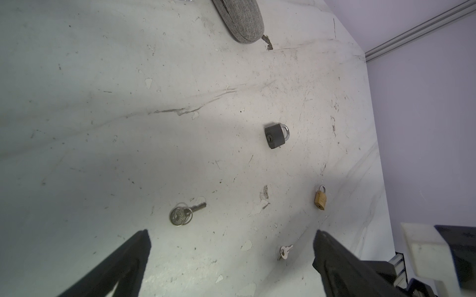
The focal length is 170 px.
If the gripper's fingertips can go 0.18 m, is the small brass padlock located at (321,198) too far away to reach in a straight line? Yes or no? Yes
Compared to the small brass padlock located at (321,198), is the dark padlock located at (276,139) down or up on screen? Up
To get the silver key to the dark padlock located at (276,139), which way does it have to go in the frame: down or up? Up
depth check: moving the dark padlock located at (276,139) to the silver key, does it go closer to the camera or farther from it? Closer
Which way must the silver key move to reach the small brass padlock located at (321,198), left or right? Right
Compared with the dark padlock located at (276,139), is the silver key further right or left in the photo? Left
